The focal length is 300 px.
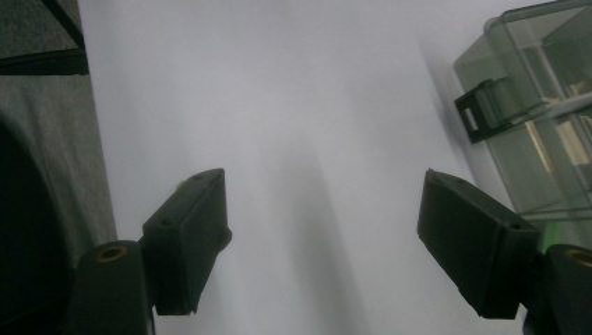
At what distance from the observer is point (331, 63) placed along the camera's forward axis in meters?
0.17

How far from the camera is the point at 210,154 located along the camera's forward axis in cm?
15.7

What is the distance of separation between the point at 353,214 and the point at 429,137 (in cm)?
6.2

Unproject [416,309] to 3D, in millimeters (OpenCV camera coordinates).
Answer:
(61, 70, 151)

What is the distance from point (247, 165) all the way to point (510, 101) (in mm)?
129

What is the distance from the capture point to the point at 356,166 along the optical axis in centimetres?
16.3

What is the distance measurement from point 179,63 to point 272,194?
0.291 feet

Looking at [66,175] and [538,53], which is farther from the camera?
[66,175]

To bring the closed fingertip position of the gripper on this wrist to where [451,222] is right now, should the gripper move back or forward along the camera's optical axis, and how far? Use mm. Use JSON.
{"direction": "back", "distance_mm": 31}

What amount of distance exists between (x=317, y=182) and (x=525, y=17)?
0.13 meters

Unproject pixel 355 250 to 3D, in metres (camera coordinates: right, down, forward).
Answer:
(0.031, 0.042, 0.154)

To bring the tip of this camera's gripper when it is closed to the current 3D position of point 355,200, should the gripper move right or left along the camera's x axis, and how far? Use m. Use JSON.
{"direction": "right", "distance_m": 0.023}

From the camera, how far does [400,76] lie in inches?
6.93

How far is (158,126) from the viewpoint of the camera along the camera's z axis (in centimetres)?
15.8

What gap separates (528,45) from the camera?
184 millimetres

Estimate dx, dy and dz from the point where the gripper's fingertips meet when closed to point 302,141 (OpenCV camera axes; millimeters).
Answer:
(-5, -23, 50)

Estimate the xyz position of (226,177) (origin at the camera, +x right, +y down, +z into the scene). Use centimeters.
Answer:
(-3.5, 0.5, 15.6)

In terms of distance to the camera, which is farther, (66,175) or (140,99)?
(66,175)

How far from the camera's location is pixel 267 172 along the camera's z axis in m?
0.16

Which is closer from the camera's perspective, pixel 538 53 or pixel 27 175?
pixel 538 53

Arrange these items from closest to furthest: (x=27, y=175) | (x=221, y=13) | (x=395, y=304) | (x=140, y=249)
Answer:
(x=140, y=249) → (x=395, y=304) → (x=221, y=13) → (x=27, y=175)

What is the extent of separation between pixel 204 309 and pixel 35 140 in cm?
19.7

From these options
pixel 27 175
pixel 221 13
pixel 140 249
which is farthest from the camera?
pixel 27 175

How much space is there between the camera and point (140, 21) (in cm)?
16.8

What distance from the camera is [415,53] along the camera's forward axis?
180 mm

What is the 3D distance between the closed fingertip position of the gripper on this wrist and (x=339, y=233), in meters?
0.05

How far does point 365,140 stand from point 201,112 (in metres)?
0.09
